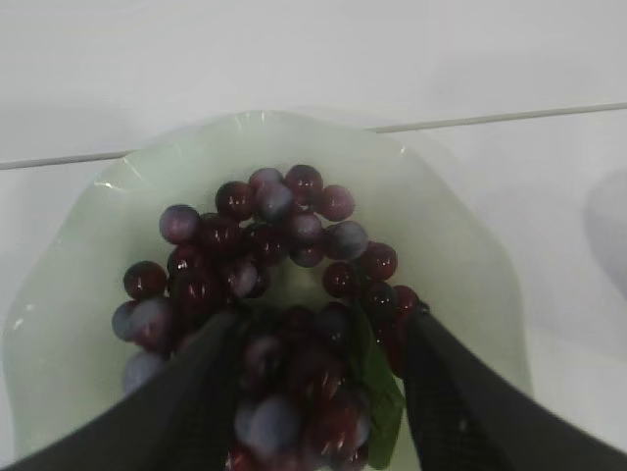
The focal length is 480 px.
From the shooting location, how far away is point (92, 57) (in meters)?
0.302

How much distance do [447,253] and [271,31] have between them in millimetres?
185

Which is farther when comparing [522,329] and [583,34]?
[583,34]

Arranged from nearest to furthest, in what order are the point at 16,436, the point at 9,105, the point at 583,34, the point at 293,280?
the point at 16,436 → the point at 293,280 → the point at 9,105 → the point at 583,34

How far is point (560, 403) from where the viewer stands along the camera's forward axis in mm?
255

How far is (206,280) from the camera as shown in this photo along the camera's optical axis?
0.657 ft

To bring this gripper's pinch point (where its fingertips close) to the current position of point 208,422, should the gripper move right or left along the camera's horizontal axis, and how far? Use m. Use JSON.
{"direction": "left", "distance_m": 0.022}

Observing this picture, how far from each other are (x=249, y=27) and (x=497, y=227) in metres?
0.203

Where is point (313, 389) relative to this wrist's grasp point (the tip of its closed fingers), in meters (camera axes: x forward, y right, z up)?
(0.052, -0.003, -0.029)

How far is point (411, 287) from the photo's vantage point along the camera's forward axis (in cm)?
24.1

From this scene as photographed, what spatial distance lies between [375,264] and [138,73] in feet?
0.633

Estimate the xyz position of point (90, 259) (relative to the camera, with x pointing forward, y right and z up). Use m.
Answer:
(0.217, -0.100, -0.018)

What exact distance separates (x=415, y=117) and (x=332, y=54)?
6.9 cm

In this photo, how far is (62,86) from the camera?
294 millimetres

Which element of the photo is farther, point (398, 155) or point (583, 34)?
point (583, 34)

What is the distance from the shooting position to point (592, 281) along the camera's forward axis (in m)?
0.280

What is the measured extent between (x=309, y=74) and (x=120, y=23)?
0.126 m

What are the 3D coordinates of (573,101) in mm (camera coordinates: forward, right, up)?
(323, 172, 78)

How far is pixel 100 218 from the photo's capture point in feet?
0.710

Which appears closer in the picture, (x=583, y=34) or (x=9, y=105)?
(x=9, y=105)

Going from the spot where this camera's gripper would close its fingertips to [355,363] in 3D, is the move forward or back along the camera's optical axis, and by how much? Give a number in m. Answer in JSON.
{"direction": "forward", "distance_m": 0.077}

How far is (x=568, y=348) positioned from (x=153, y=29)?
314 mm

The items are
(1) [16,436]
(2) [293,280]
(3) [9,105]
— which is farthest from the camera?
(3) [9,105]

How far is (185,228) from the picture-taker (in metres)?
0.213

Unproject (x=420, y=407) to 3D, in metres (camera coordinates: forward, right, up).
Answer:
(0.105, 0.023, -0.041)

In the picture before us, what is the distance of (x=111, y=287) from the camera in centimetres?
22.0

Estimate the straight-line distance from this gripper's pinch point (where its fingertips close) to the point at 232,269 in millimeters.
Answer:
94
